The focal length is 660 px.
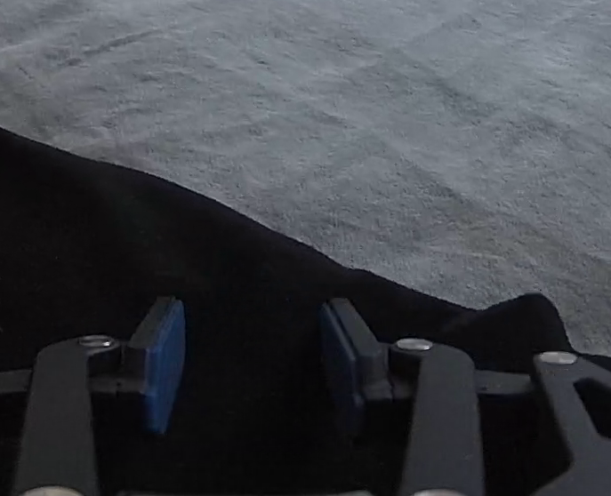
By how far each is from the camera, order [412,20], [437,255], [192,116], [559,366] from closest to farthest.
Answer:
[559,366]
[437,255]
[192,116]
[412,20]

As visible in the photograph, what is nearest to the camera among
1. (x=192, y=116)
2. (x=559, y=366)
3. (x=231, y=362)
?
(x=559, y=366)

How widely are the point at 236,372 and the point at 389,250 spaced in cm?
6.6

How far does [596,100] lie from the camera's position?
252 millimetres

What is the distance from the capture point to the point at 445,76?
0.835 ft

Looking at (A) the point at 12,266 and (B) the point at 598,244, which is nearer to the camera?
(A) the point at 12,266

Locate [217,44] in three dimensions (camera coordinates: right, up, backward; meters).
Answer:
(-0.035, 0.082, -0.258)

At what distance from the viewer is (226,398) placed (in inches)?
5.43

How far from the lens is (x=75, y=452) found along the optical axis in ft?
0.223

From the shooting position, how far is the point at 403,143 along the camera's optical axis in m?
0.222

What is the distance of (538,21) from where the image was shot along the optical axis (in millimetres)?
299

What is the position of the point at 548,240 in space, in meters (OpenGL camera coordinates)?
(0.075, 0.001, -0.194)

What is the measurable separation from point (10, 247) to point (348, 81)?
142mm

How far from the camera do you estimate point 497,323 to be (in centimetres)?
14.2

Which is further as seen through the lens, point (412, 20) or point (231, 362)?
point (412, 20)

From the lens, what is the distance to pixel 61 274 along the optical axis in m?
0.153

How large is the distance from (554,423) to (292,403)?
0.072m

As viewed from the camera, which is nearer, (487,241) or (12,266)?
(12,266)

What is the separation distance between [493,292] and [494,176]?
0.050 metres

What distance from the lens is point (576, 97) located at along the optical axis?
0.828ft

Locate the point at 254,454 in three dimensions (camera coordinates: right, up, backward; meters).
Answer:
(-0.010, -0.043, -0.132)

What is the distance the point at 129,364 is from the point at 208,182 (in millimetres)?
110

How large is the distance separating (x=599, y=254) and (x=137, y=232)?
137mm
